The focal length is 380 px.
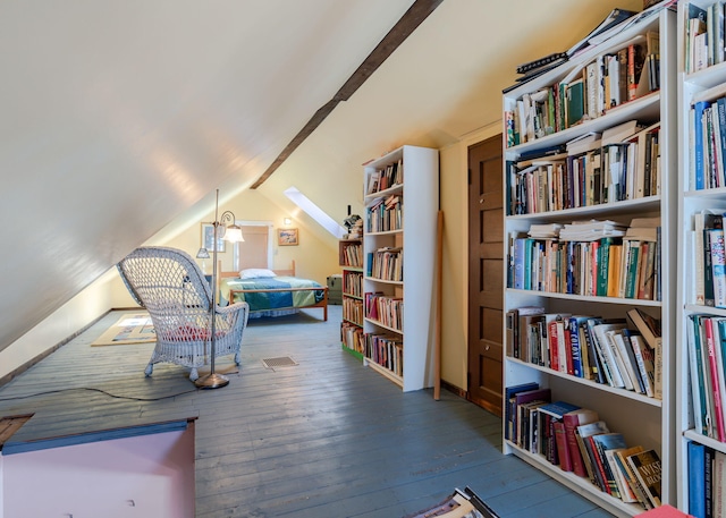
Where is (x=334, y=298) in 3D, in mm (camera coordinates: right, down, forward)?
(-623, 855, 8242)

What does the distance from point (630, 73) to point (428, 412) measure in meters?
2.30

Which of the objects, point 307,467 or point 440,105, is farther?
point 440,105

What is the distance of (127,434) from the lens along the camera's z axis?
244 cm

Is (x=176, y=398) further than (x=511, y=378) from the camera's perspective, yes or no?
Yes

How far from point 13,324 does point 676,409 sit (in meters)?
3.41

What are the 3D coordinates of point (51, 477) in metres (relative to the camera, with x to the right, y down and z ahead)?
(-1.95, 1.37, 2.40)

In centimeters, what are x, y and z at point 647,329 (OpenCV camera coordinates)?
(114, 28, 153)

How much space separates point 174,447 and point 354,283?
2.38m

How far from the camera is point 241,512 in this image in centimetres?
168

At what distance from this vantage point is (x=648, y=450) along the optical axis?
5.53 feet

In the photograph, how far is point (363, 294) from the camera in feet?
13.1

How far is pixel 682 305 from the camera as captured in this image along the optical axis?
134 cm

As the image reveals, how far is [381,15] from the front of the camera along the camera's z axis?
2199 mm

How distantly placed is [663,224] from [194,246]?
26.1ft

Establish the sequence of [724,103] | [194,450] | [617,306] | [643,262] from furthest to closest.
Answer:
[194,450]
[617,306]
[643,262]
[724,103]

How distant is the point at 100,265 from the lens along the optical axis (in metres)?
3.34

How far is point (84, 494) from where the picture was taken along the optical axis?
2.55m

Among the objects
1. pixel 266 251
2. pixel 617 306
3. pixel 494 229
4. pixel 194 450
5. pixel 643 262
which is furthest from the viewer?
pixel 266 251

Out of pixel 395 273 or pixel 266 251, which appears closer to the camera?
pixel 395 273

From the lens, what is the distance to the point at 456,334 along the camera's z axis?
315 centimetres

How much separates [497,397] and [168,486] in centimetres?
232

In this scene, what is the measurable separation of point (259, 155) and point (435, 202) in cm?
228
